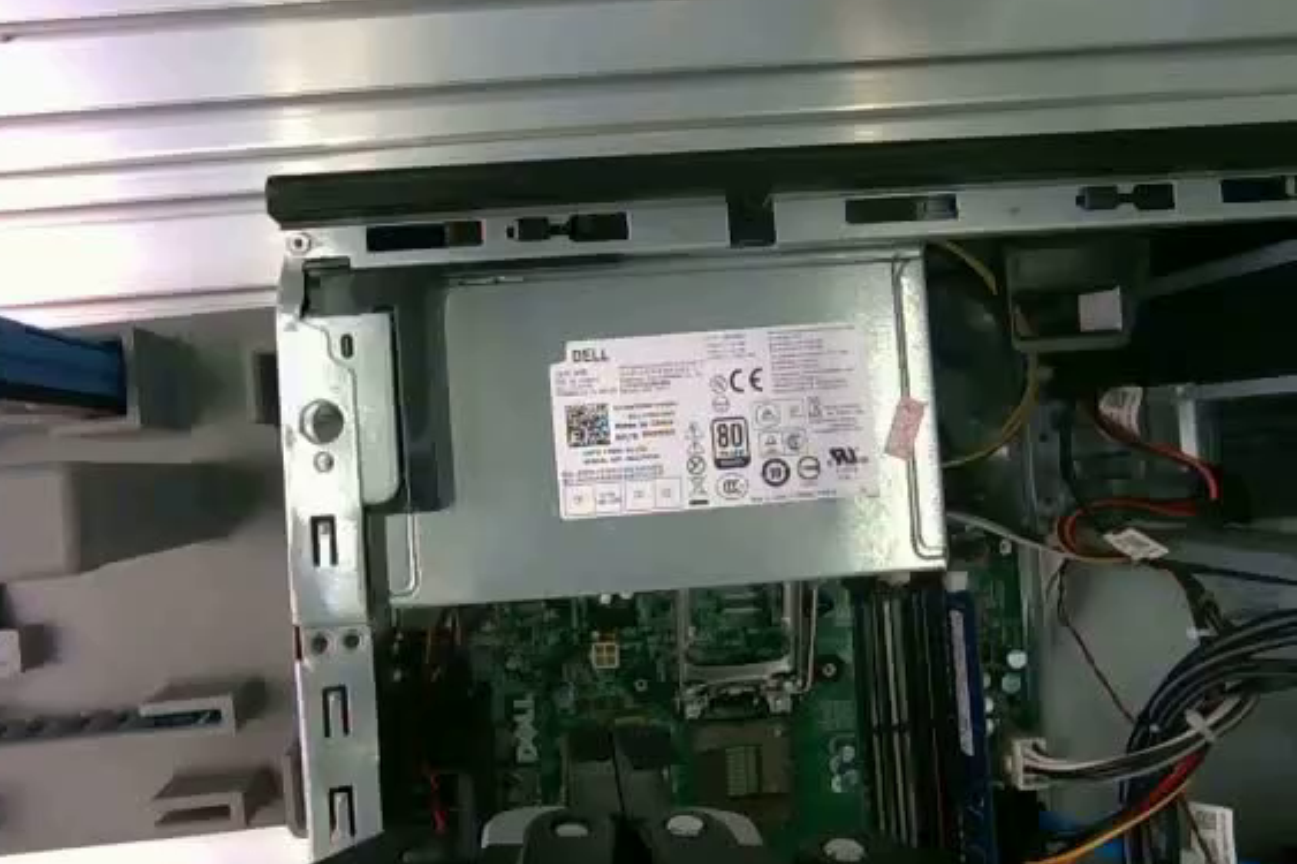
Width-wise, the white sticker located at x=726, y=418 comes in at 1.6 inches.
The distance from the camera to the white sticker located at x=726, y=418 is 8.7 inches.
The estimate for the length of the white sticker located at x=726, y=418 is 3.0 inches.
